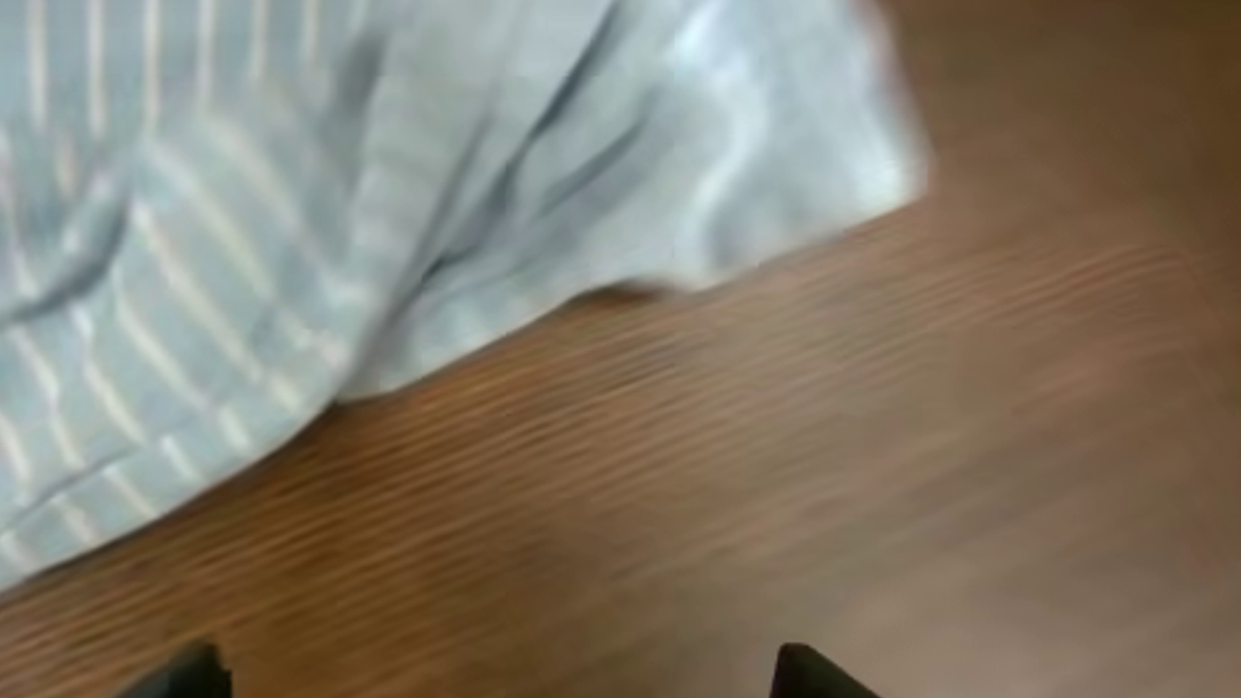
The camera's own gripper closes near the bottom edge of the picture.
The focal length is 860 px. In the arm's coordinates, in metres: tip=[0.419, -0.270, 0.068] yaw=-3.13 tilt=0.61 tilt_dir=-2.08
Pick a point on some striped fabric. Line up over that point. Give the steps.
Striped fabric: pixel (117, 193)
Spot straight below the gripper: (369, 575)
Offset right in the image ~ -0.049 m
Offset up in the image ~ 0.074 m
Image right, in the arm's axes = (cos(yaw), sin(yaw)) = (cos(-3.13), sin(-3.13)) = (-1.000, -0.012)
Image up, in the arm's axes = (-sin(yaw), cos(yaw)) = (0.012, -1.000)
Move = offset right * image right + offset up * image up = -0.049 * (-1.000, -0.012) + 0.074 * (0.012, -1.000) = (0.050, -0.073) m
Goal = tip + move = (0.419, -0.270) + (0.050, -0.073) = (0.469, -0.343) m
Distance to move = sqrt(0.050**2 + (-0.073)**2) = 0.088 m
Lined up before the move (within 0.02 m)? 0.088 >= 0.02, so no
